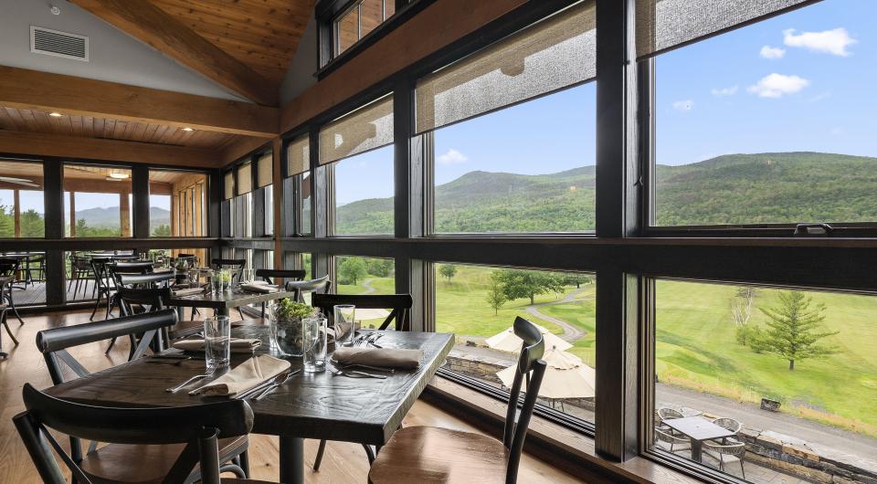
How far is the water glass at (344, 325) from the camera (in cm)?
173.3
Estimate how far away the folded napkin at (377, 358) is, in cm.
149.2
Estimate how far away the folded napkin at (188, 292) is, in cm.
350.6
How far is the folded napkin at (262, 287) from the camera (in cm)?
343.8
